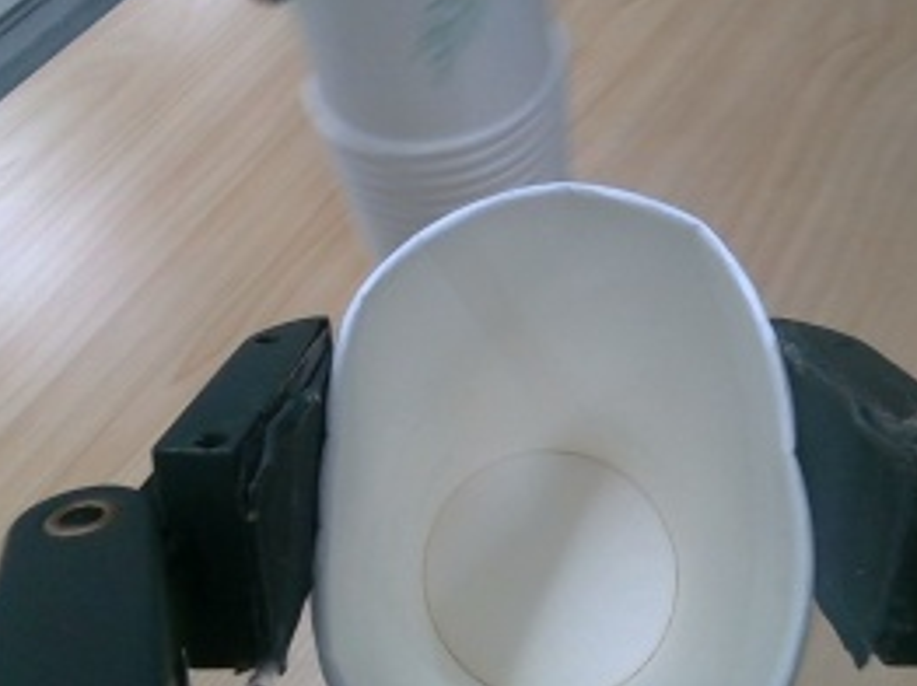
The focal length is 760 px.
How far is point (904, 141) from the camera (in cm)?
30.5
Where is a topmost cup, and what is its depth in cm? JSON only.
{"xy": [425, 33], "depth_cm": 17.0}
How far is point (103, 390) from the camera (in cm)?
29.0
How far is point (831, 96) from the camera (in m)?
0.323
